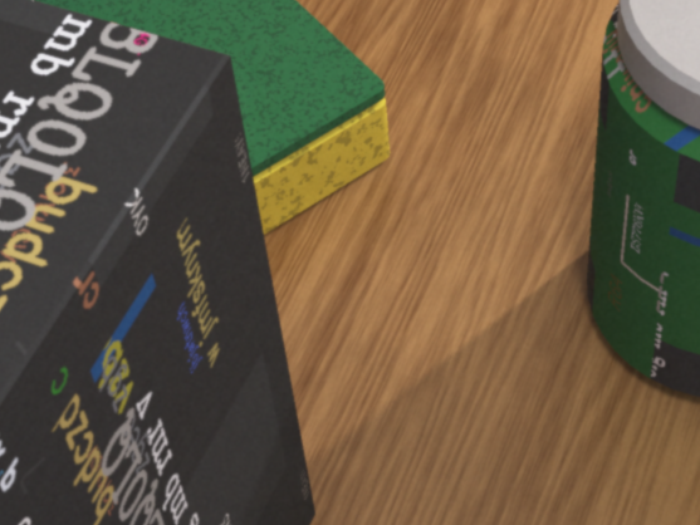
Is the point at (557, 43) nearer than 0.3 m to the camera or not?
Nope.

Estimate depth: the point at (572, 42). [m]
Its depth is about 0.549 m.

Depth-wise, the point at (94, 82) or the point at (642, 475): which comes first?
That would be the point at (94, 82).

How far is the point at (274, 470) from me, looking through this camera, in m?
It's roughly 0.404 m from the lens.

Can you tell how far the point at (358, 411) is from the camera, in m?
Around 0.468 m.

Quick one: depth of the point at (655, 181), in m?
0.397 m, roughly.

